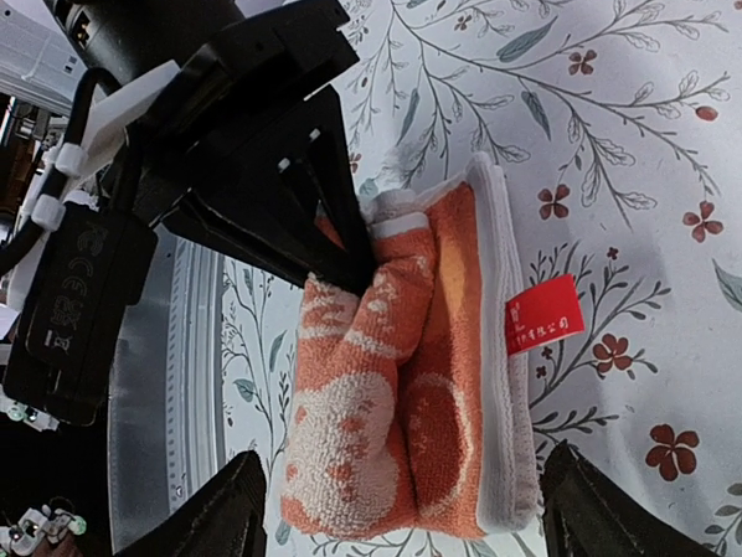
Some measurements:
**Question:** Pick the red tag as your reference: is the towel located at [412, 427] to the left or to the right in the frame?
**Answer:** left

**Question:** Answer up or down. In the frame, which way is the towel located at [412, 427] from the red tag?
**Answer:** down

